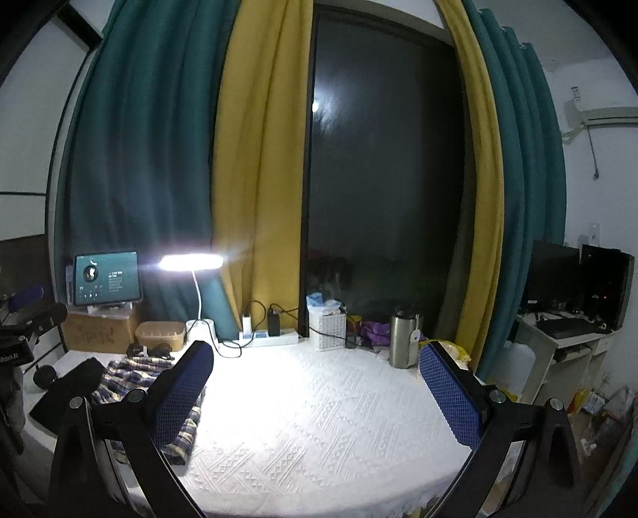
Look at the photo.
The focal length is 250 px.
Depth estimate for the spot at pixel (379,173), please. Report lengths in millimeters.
Approximately 771 millimeters.
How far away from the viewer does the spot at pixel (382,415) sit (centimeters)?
Approximately 42.8 centimeters.
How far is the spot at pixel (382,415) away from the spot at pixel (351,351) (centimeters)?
Approximately 28.8 centimeters.
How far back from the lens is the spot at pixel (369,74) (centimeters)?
Approximately 68.1 centimeters.
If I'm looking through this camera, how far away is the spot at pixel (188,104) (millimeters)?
Approximately 482 millimeters.
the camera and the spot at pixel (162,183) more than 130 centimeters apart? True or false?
False.
